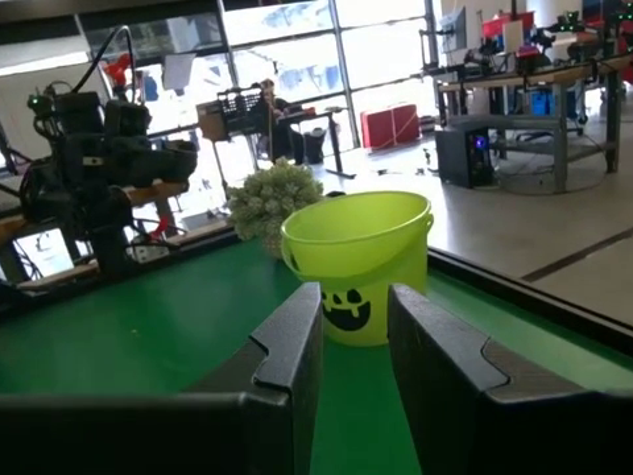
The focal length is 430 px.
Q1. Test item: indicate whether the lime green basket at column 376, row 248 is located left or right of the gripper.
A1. right

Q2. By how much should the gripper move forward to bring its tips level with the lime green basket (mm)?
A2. 204 millimeters

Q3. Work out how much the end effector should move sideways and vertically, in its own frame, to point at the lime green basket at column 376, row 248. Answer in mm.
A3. 30 millimeters right, 67 millimeters down

